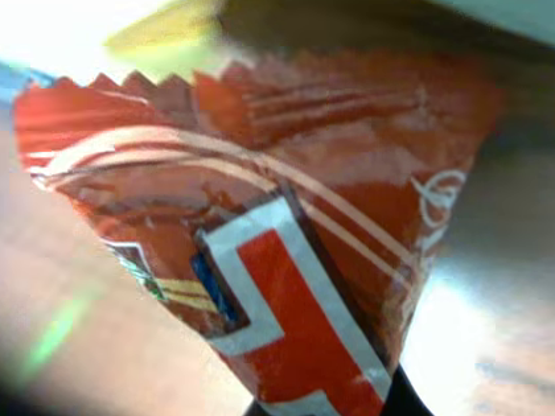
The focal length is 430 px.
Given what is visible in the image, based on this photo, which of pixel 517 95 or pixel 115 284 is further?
pixel 115 284

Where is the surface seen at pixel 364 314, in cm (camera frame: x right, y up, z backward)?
(1.3, -1.6, -6.4)

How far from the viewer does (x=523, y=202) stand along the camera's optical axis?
2.91 inches

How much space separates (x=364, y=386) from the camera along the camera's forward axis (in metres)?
0.063

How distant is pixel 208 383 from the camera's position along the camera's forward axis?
0.528 feet

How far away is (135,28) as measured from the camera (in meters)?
0.086

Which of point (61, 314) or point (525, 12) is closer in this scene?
point (525, 12)

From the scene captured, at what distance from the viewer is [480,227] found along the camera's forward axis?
80 millimetres

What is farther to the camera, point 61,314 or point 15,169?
point 61,314

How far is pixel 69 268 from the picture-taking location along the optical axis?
0.148 m

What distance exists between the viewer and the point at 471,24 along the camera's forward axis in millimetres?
62

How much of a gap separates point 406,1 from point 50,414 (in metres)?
0.273

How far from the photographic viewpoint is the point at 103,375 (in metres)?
0.192

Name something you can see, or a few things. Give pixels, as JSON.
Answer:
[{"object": "red snack wrapper", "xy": [287, 226]}]

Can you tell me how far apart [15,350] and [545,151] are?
23.2 centimetres

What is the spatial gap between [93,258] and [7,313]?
80 mm

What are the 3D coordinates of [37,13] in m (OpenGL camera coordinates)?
(-0.050, 0.041, -0.093)

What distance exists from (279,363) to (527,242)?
5.2cm
